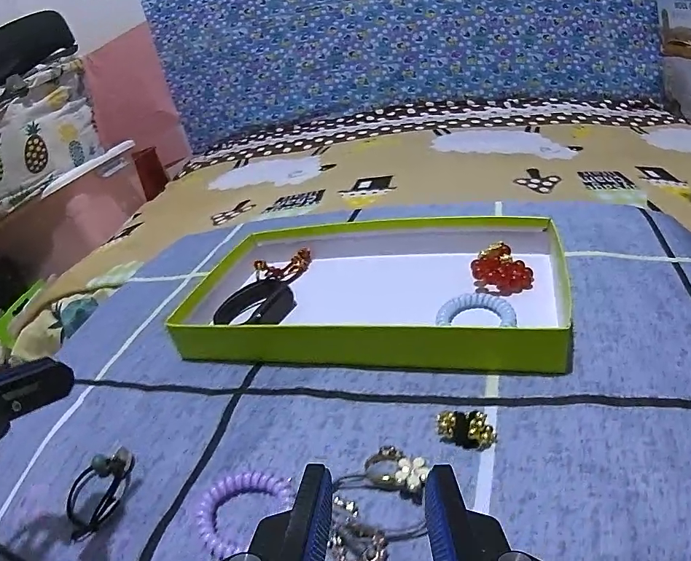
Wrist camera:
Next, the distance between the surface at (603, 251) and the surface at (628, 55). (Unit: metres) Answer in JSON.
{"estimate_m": 1.271}
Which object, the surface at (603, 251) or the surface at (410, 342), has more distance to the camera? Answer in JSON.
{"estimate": "surface at (603, 251)"}
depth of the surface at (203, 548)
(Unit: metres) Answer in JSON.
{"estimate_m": 0.181}
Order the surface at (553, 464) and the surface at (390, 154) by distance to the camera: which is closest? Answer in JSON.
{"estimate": "surface at (553, 464)"}
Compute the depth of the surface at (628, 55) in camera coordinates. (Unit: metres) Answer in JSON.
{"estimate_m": 1.116}
